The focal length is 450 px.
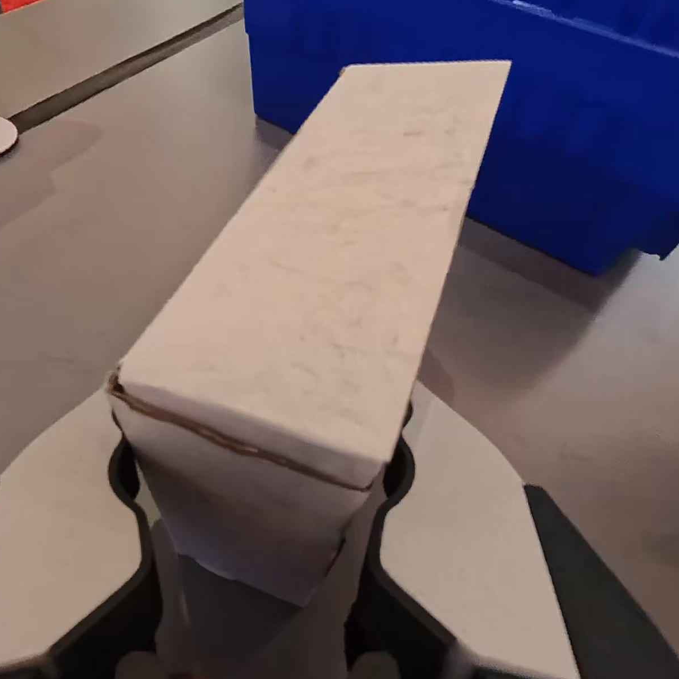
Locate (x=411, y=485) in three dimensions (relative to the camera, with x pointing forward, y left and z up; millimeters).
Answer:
(88, -13, -29)

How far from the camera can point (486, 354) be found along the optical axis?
0.247m

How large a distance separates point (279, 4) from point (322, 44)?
35 mm

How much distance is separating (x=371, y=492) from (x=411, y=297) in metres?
0.112

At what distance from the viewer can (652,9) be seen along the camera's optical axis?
397 millimetres

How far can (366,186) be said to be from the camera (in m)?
0.119

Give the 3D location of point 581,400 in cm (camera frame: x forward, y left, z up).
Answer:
(23.6, -11.2, -3.3)

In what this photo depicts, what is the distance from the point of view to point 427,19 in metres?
0.272

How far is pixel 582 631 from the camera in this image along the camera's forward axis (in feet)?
0.207

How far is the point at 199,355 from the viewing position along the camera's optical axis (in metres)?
0.081

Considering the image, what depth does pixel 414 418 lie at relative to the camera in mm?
110

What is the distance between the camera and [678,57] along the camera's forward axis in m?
0.229

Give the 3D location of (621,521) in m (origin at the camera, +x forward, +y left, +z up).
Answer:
(0.196, -0.112, -0.077)

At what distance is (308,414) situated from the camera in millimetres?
74
